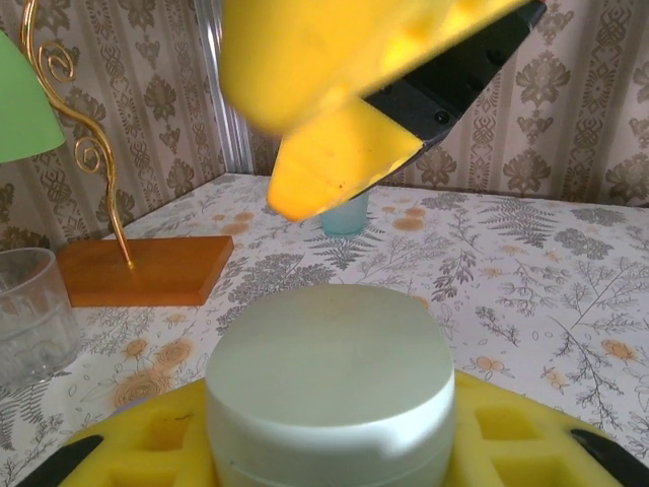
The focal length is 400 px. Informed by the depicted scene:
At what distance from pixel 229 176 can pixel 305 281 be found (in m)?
0.421

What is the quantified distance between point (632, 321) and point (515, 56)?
15.62 inches

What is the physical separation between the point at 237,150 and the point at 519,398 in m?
0.792

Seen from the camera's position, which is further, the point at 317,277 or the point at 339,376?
the point at 317,277

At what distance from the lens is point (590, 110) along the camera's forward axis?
548mm

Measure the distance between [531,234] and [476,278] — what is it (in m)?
0.130

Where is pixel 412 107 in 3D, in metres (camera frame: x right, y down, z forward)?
(0.034, -0.055, 0.157)

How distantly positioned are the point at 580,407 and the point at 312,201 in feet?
0.813

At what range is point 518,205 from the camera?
0.559 metres

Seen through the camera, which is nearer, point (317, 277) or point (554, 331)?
point (554, 331)

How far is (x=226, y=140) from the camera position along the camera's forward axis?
788 mm

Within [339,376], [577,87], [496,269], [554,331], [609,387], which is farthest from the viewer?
[577,87]

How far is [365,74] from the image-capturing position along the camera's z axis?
6.1 centimetres

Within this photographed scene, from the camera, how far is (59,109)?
1.165ft

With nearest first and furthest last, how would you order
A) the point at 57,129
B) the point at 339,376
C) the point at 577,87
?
the point at 339,376
the point at 57,129
the point at 577,87

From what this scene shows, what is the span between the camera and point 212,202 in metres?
0.653

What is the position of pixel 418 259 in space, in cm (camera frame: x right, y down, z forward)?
(10.3, 1.7, 45.1)

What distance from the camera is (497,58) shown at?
0.124m

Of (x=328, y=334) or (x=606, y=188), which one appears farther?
(x=606, y=188)

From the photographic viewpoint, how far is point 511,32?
11.4 centimetres

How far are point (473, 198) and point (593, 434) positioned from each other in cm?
57.0

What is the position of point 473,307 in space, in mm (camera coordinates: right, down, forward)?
(135, 59, 367)

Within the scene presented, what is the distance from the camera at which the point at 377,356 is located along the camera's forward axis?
6.3 cm
